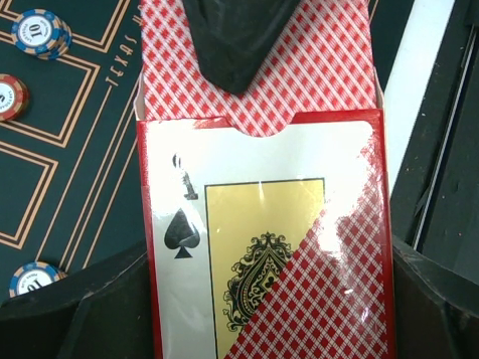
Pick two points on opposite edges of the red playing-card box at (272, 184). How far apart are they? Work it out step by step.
True size ≈ 6.2 cm
Endpoints: (143, 193), (385, 177)
Size in pixels = sqrt((385 - 143)^2 + (193 - 177)^2) = 243 px
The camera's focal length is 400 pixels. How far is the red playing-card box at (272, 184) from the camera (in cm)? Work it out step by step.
Distance from the camera = focal length * true size / size in pixels = 400 * 6.2 / 243 = 10.2 cm
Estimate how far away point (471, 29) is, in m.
0.37
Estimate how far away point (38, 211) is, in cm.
33.1
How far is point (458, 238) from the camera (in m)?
0.34
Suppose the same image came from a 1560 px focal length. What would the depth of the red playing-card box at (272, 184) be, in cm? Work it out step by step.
Distance from the camera = focal length * true size / size in pixels = 1560 * 6.2 / 243 = 39.8 cm
